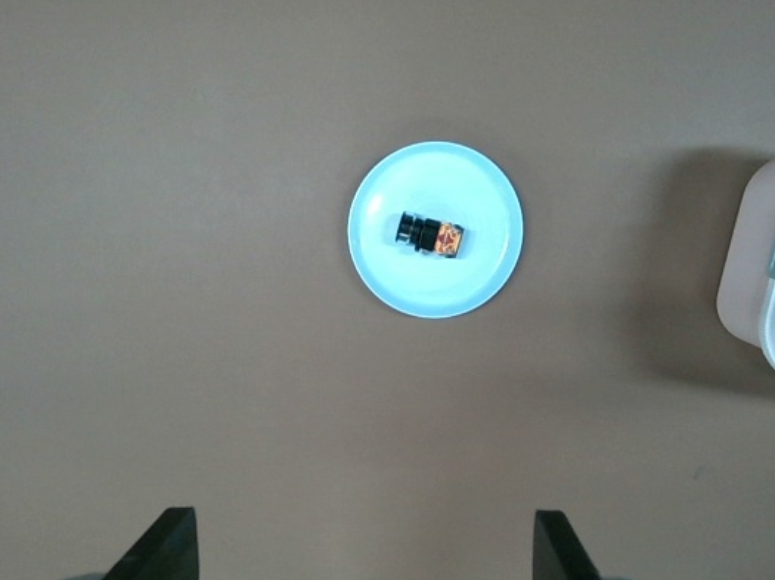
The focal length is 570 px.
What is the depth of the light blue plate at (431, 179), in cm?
59.9
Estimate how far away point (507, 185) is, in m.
0.599
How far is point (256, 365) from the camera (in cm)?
65.8
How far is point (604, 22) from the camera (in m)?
0.585
